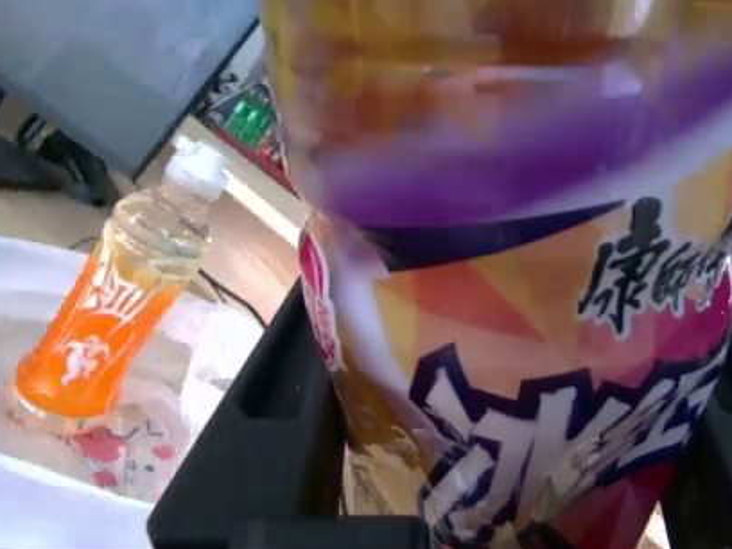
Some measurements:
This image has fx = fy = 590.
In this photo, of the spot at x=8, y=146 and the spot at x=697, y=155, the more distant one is the spot at x=8, y=146.
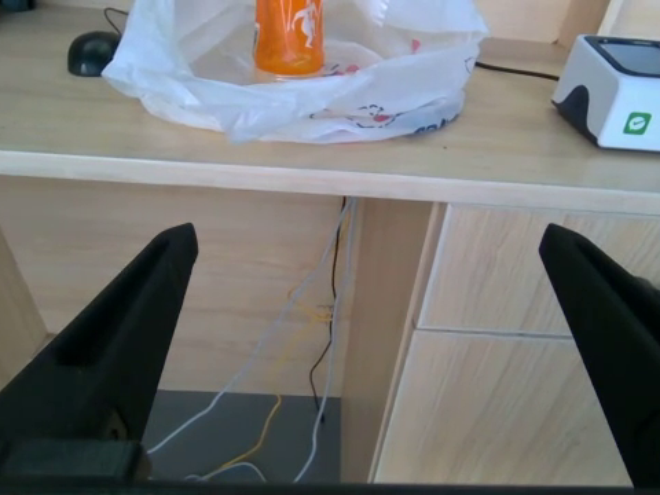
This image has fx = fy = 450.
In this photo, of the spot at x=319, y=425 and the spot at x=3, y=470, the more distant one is the spot at x=319, y=425.
